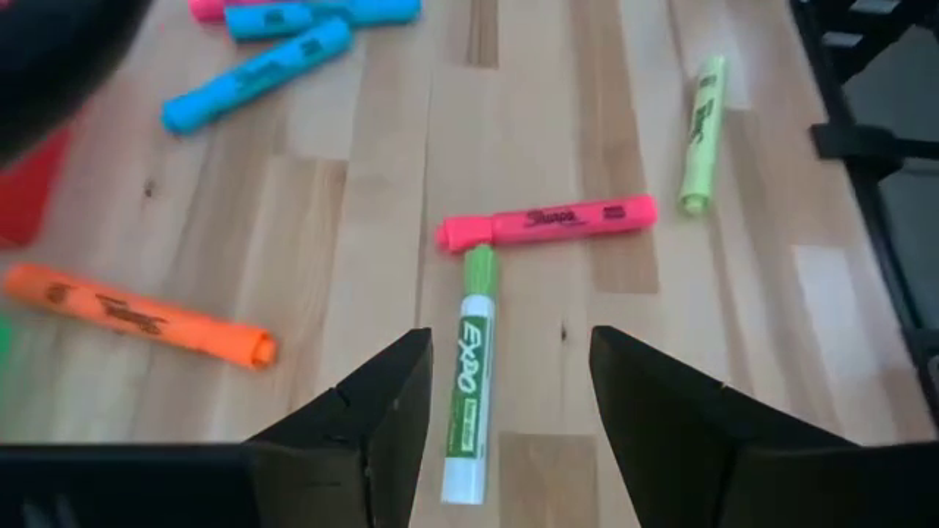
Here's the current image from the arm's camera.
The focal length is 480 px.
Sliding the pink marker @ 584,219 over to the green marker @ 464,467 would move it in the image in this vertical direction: down.
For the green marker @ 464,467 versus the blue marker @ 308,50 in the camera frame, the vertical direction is down.
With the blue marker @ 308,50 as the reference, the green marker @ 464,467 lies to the right in the picture.
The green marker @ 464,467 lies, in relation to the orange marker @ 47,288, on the right side of it in the image.
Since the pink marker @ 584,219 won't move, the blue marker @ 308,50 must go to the right in the image to meet it.
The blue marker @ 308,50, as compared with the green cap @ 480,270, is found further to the left in the image.
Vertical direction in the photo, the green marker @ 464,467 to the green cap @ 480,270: up.
